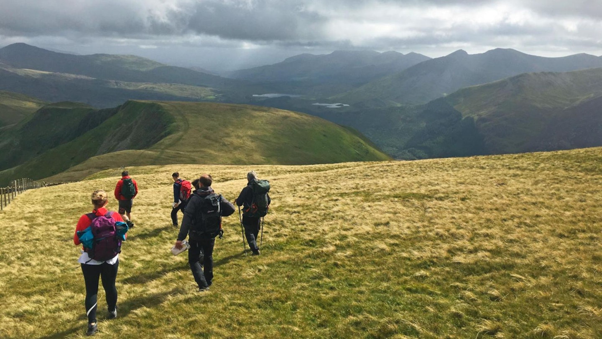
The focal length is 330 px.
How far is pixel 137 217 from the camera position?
829 inches

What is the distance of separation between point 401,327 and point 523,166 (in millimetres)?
29991

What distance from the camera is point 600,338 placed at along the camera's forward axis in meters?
7.59

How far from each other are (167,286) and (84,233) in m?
4.24

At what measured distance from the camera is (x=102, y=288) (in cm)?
1127

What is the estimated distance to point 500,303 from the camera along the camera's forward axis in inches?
371

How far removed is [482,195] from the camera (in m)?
22.2

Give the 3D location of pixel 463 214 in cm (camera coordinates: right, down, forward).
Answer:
(890, 248, 1803)

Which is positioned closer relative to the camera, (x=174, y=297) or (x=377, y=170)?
(x=174, y=297)

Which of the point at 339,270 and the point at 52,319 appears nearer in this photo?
the point at 52,319

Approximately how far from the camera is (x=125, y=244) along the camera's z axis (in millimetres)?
16172

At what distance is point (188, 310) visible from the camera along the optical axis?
9.65 m

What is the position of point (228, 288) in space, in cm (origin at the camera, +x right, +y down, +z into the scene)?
(-243, 395, 1100)

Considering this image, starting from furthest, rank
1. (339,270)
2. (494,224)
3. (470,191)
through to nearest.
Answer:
(470,191), (494,224), (339,270)

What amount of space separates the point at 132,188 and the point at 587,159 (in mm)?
38709

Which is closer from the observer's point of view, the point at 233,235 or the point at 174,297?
the point at 174,297

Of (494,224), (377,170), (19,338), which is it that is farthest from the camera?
(377,170)

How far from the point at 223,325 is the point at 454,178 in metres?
25.2

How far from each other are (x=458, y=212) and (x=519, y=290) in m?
8.95

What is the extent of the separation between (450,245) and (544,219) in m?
6.51

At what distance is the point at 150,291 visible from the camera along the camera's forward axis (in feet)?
36.3

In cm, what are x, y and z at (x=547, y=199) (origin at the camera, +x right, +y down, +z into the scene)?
(1495, 184, 2002)

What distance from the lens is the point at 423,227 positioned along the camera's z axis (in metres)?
16.5
